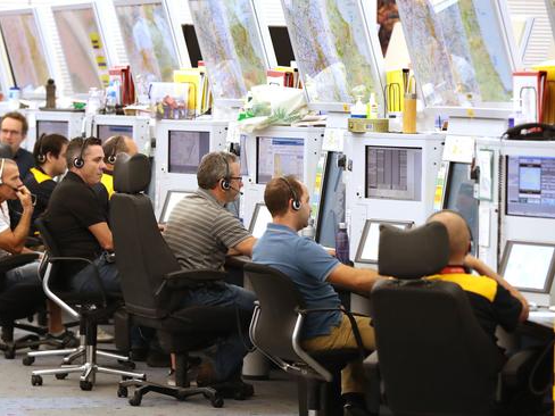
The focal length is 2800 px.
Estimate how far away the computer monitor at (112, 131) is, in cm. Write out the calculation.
Endpoints: (96, 132), (132, 133)
True span ~ 21.9 cm
Span in the image = sqrt((132 - 96)**2 + (133 - 132)**2) = 36 px
Distance from the camera = focal length * true span / span in the image = 2800 * 21.9 / 36 = 1703.3 cm
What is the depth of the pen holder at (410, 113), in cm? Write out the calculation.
Endpoints: (409, 93), (409, 133)
True span ~ 16.9 cm
Span in the image = 133 - 93 = 40 px
Distance from the camera = focal length * true span / span in the image = 2800 * 16.9 / 40 = 1183.0 cm
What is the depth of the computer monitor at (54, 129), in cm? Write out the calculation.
Endpoints: (35, 128), (69, 128)
True span ~ 21.9 cm
Span in the image = 69 - 35 = 34 px
Distance from the camera = focal length * true span / span in the image = 2800 * 21.9 / 34 = 1803.5 cm
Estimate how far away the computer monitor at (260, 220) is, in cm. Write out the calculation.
Endpoints: (264, 204), (253, 236)
True span ~ 16.9 cm
Span in the image = sqrt((264 - 253)**2 + (236 - 204)**2) = 34 px
Distance from the camera = focal length * true span / span in the image = 2800 * 16.9 / 34 = 1391.8 cm
